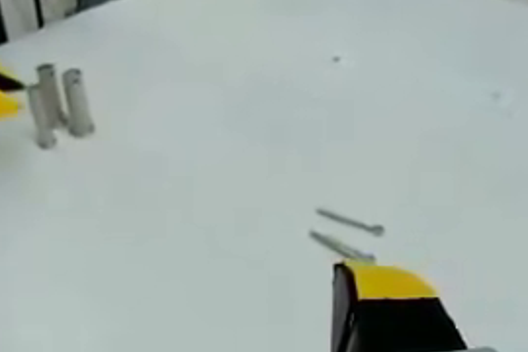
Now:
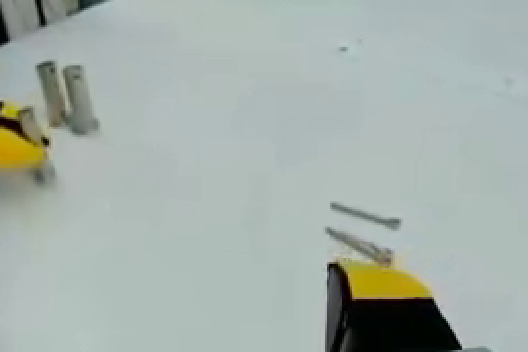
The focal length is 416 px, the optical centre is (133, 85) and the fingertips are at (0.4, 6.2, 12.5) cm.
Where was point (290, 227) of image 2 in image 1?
[278, 233]
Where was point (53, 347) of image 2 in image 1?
[46, 344]
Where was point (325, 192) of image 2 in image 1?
[312, 197]
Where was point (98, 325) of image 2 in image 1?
[89, 323]
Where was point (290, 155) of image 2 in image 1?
[279, 161]
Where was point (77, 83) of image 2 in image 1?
[75, 86]
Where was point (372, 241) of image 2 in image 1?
[356, 247]
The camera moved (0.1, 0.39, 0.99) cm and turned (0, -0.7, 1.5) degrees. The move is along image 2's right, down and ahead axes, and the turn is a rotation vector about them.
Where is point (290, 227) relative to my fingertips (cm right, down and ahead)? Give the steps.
In image 1: (278, 233)
Lens distortion: too large to triangulate
Depth ≈ 24.8 cm
Right of the camera ≈ 10.3 cm
Down from the camera ≈ 9.4 cm
From the fingertips = (right, down, depth) - fingertips = (10.3, 9.4, 24.8) - (0.4, 6.2, 12.5) = (9.9, 3.2, 12.3) cm
Between the fingers? no
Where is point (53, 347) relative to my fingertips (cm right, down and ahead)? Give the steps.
In image 1: (46, 344)
Lens distortion: too large to triangulate
Depth ≈ 19.4 cm
Right of the camera ≈ -4.4 cm
Down from the camera ≈ 14.5 cm
From the fingertips = (right, down, depth) - fingertips = (-4.4, 14.5, 19.4) - (0.4, 6.2, 12.5) = (-4.8, 8.3, 6.9) cm
Between the fingers? no
